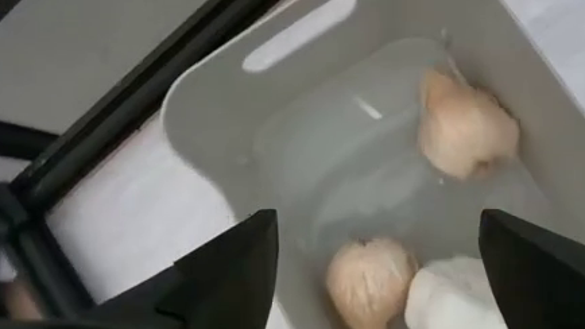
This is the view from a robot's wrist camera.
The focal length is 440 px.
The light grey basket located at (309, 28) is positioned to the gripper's left.
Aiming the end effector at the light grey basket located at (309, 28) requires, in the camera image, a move up.
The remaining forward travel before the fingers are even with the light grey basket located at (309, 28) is 13 centimetres.
